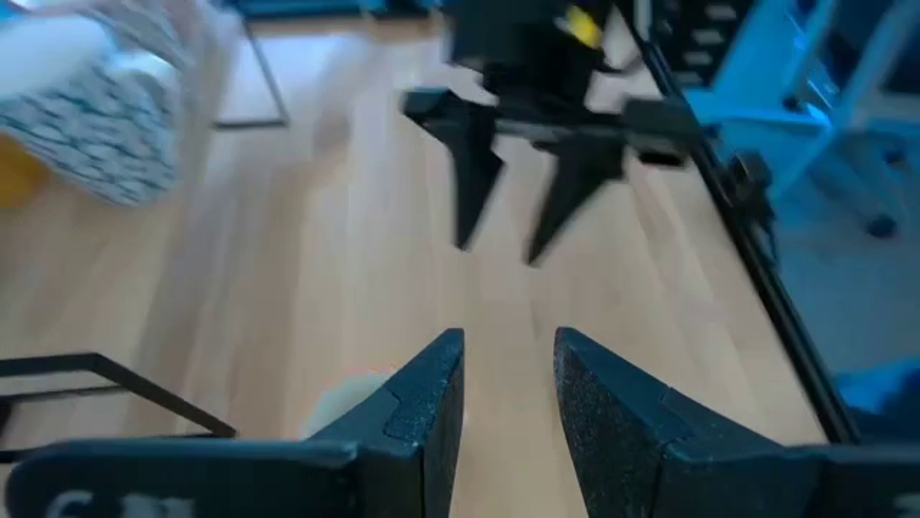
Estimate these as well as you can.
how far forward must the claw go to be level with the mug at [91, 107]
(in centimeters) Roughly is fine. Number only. 20
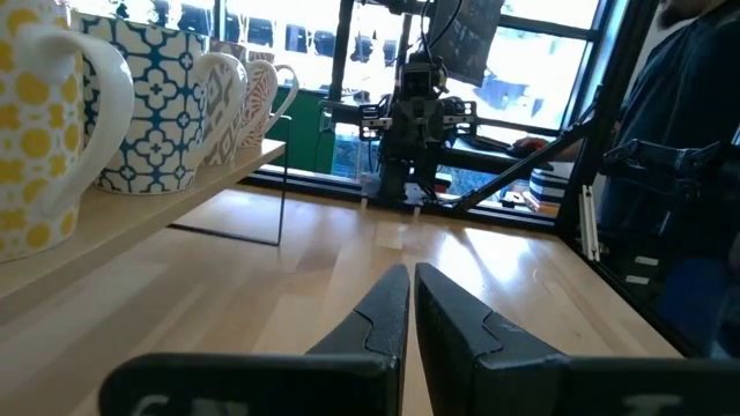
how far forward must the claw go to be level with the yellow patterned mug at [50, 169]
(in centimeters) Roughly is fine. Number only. 6
